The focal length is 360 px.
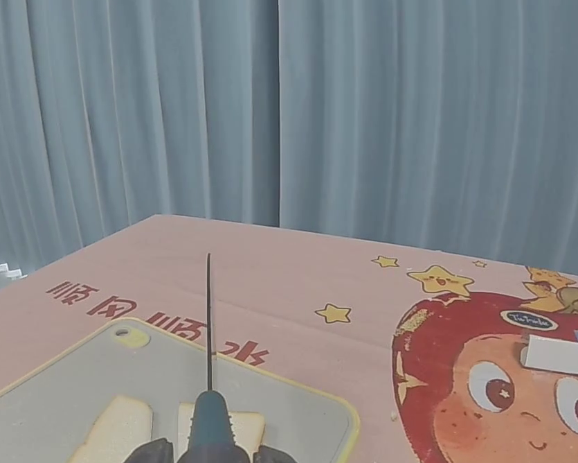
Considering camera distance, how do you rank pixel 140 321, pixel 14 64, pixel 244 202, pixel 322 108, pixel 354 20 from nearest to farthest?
pixel 140 321 → pixel 354 20 → pixel 322 108 → pixel 244 202 → pixel 14 64

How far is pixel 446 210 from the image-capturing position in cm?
99.3

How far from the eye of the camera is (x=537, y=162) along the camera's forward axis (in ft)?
2.82

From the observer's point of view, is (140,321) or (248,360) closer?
(248,360)

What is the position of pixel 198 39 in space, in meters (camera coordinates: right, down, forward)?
(-0.259, -0.602, 1.026)

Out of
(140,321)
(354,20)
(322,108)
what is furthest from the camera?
(322,108)

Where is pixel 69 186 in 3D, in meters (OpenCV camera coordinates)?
(-1.012, -0.228, 1.478)

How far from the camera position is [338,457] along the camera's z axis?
20.8 centimetres

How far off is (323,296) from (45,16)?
1682 mm

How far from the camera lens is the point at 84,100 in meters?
1.29

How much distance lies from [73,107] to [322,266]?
1.40 metres

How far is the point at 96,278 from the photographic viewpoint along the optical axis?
42.8 centimetres

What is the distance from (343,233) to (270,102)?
0.45 m

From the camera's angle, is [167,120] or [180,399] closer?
[180,399]

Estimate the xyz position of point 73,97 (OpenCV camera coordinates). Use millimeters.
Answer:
(-881, -591, 1302)

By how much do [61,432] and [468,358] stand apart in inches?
13.61

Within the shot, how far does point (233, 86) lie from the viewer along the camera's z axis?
3.476 ft

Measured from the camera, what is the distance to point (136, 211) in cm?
138.2

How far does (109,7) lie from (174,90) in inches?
16.47

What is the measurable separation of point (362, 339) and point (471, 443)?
137 mm

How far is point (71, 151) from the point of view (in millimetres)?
1402

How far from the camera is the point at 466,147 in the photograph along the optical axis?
928mm
